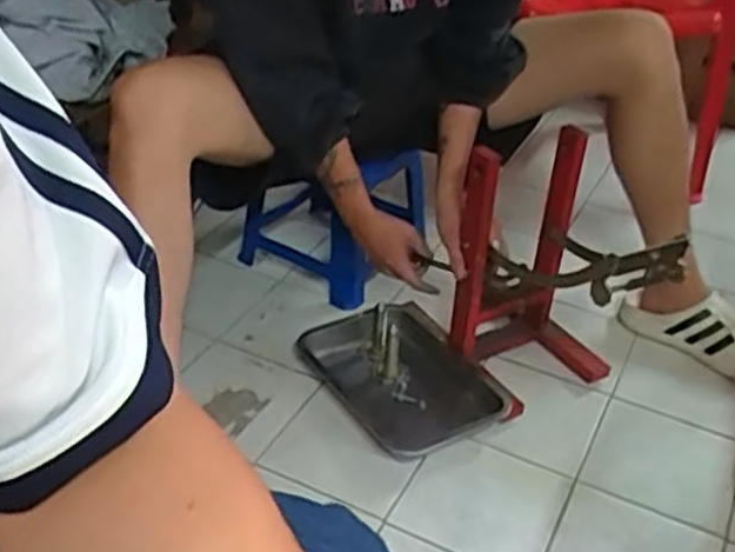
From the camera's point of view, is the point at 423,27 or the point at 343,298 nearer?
the point at 423,27

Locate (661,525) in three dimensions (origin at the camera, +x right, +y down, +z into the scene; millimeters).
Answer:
(382, 324, 1126)

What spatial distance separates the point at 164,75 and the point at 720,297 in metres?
0.898

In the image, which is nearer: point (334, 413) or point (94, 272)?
point (94, 272)

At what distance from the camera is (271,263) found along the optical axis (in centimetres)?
147.1

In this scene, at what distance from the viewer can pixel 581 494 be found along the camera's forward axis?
1.161 metres

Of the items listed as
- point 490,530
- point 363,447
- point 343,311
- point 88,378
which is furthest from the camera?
point 343,311

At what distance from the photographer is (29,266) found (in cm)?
30.4

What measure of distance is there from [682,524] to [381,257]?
0.534 metres

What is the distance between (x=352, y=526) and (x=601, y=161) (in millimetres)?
1308

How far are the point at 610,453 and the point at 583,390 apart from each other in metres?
0.120

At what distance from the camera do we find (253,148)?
3.662ft

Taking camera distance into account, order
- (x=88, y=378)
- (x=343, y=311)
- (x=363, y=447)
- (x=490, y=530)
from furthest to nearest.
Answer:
(x=343, y=311)
(x=363, y=447)
(x=490, y=530)
(x=88, y=378)

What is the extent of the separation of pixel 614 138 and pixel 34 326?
115.2cm

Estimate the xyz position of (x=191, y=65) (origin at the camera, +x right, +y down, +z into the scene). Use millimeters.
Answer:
(-194, -231, 947)

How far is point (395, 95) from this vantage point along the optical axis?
1.183 m

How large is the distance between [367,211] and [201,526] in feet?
2.971

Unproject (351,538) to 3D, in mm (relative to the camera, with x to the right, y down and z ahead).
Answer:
(-8, 129, 426)

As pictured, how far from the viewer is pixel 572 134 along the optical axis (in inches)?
46.72

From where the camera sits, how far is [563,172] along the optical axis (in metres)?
1.217

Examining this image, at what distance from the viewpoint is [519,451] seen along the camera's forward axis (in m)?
1.200

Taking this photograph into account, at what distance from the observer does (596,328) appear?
1.462m
